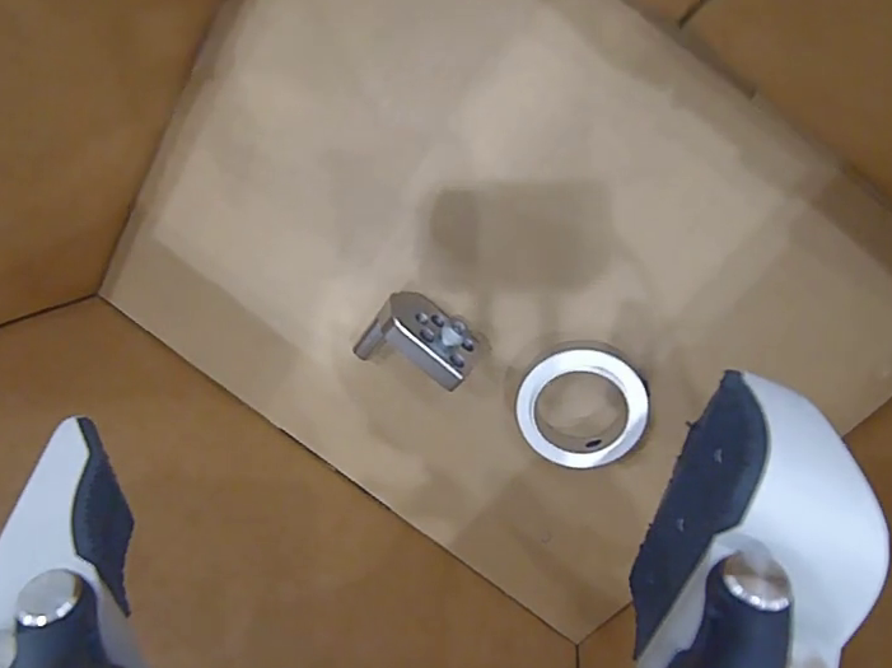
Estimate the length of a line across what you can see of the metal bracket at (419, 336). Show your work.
Physical size ≈ 4.2 cm
Edges: (372, 319), (473, 356)
Size in pixels = √((473 - 372)² + (356 - 319)²) = 108 px
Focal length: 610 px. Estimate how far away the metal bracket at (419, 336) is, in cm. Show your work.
Depth = focal length · physical size / size in pixels = 610 · 4.2 / 108 = 23.7 cm
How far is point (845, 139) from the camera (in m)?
0.179
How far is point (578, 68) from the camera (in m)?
0.207
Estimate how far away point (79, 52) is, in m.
0.187
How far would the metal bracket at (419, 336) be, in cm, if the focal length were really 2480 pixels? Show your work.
Depth = focal length · physical size / size in pixels = 2480 · 4.2 / 108 = 96.4 cm
